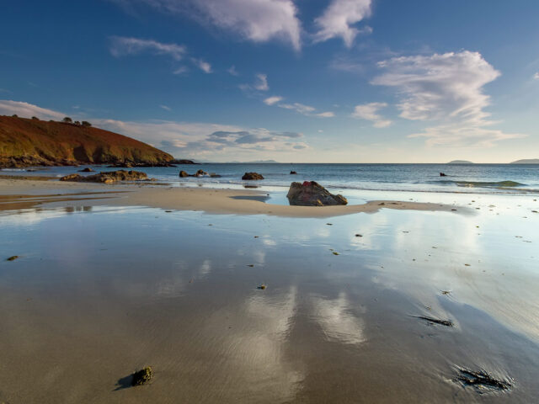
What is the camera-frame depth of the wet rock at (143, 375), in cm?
195.3
